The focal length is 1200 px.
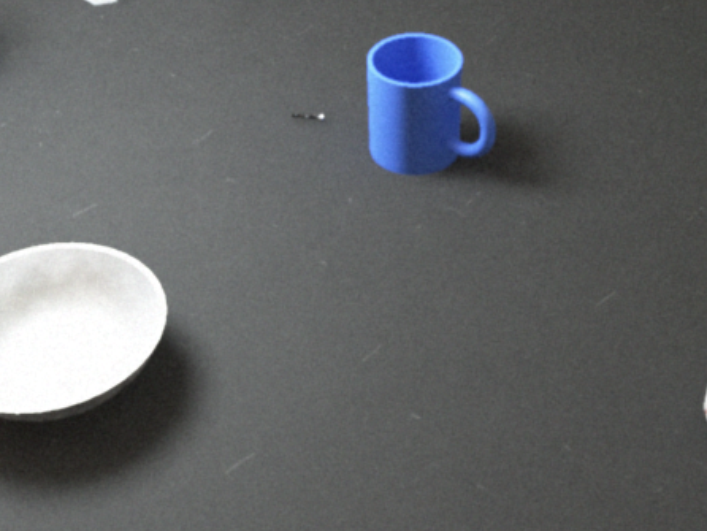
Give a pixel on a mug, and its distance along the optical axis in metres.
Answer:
(420, 113), 0.827 metres

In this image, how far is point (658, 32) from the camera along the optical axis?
99.2cm

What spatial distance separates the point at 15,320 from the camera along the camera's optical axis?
75.2 cm

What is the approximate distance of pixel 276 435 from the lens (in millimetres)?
691

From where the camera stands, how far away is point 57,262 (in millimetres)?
759

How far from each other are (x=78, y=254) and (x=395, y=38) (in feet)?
0.893

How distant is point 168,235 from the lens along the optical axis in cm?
82.3

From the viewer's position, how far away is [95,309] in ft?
2.488

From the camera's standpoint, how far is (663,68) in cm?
95.3

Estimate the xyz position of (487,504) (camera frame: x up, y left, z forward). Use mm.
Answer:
(-131, -73, 649)

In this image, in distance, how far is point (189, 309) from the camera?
76.9 cm

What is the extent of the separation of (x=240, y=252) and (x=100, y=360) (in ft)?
0.414

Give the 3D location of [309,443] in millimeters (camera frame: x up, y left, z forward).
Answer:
(-102, 25, 685)
